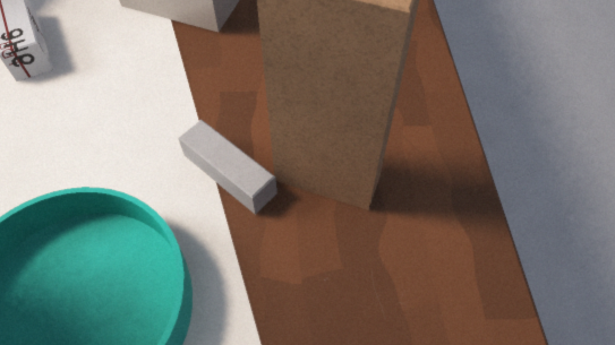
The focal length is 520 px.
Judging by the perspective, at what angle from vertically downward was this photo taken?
32°
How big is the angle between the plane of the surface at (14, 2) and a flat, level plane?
0°
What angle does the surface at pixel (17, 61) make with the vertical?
0°
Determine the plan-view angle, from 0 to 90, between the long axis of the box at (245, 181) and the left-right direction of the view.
41°
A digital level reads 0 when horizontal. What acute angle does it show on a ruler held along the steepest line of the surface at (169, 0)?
90°
